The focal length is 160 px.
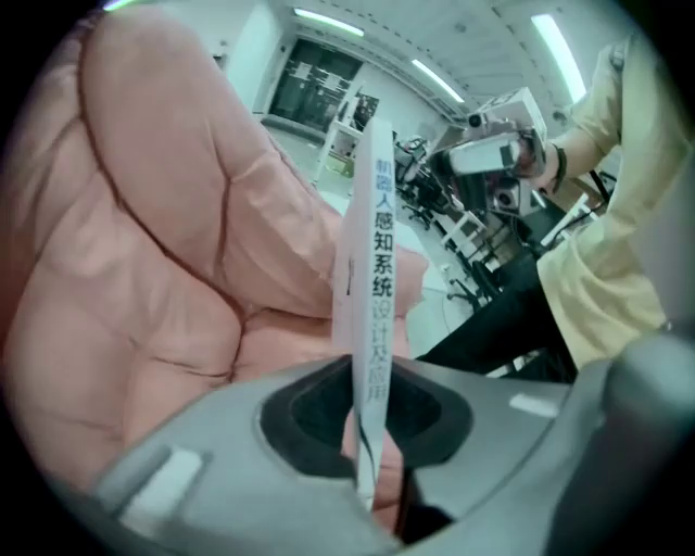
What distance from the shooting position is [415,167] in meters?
2.160

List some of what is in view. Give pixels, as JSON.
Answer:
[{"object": "thin white paperback book", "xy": [374, 272]}]
